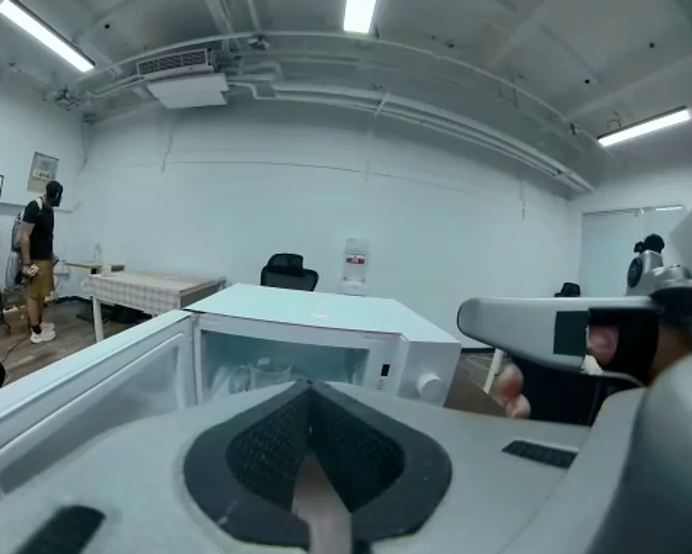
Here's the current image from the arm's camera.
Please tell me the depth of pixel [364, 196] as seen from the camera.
It's about 2527 millimetres away.
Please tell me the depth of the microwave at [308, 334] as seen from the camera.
It's about 327 millimetres away.
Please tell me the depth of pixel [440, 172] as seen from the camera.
It's about 2661 millimetres away.
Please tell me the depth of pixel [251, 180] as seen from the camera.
It's about 2297 millimetres away.
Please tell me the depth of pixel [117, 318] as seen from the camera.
It's about 1753 millimetres away.
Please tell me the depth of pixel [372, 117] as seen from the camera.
It's about 2450 millimetres away.
